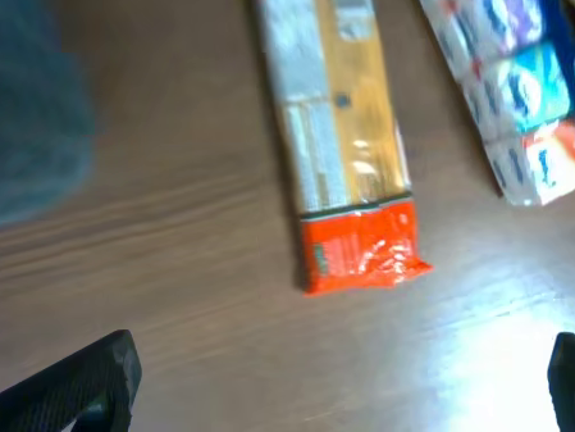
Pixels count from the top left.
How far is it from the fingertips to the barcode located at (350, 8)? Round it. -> 27 cm.
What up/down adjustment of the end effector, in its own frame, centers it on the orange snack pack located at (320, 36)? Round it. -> 5 cm up.
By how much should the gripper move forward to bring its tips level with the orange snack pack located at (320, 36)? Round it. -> 24 cm.
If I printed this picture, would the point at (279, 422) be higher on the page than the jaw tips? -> No.
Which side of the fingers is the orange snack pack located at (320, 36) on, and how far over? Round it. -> 2 cm left.
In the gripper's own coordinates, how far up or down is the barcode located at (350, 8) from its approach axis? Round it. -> 7 cm up.
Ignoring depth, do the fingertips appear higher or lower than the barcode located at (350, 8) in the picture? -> Lower.
